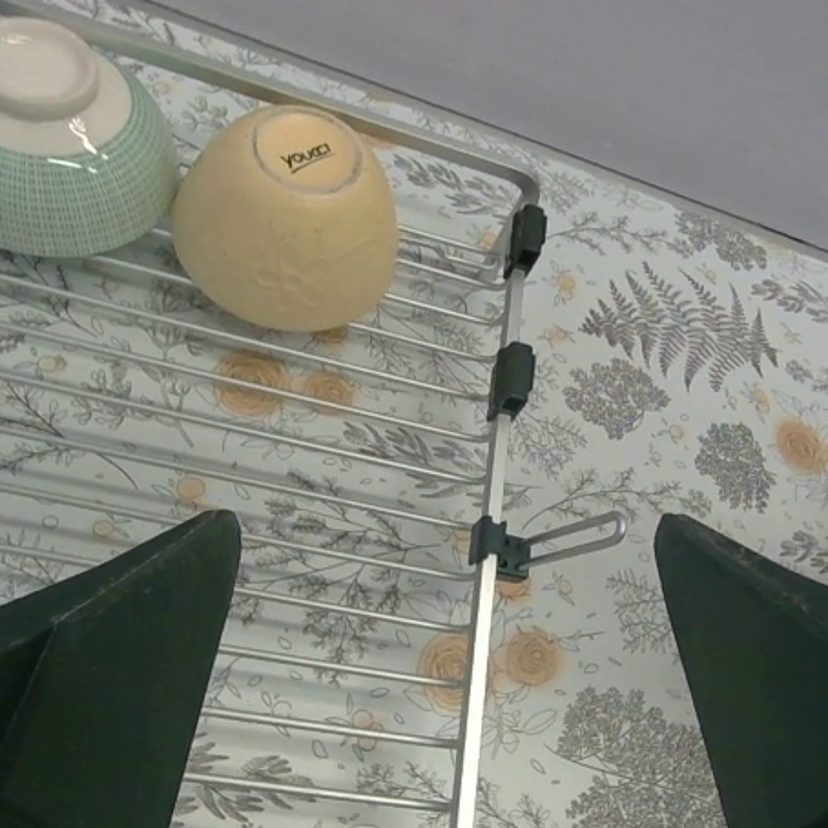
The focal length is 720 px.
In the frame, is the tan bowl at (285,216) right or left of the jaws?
left
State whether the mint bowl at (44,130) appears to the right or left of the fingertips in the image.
left
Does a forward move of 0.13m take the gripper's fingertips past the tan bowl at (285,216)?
no
